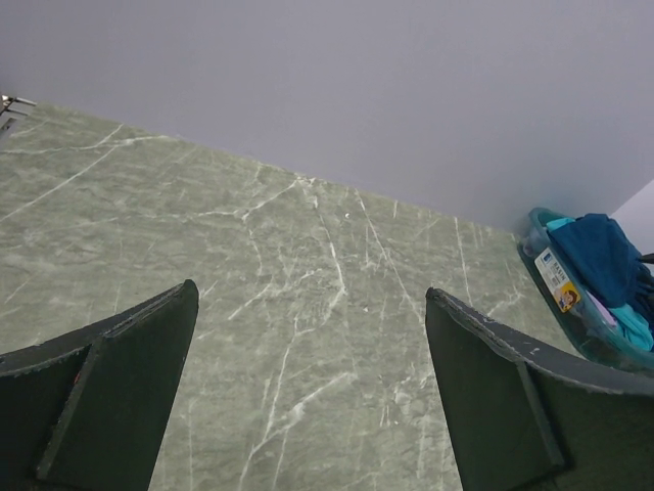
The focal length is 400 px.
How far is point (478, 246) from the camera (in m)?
0.815
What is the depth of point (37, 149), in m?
0.531
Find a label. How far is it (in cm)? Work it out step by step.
Location: (562, 288)
Endpoints: (539, 255), (573, 306)
Size in the image = √((573 − 539)² + (306 − 255)²) = 61 px
True size ≈ 12.2 cm
Depth = focal length × true size ÷ size in the image = 400 × 12.2 ÷ 61 = 80.0 cm
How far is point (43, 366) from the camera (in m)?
0.072
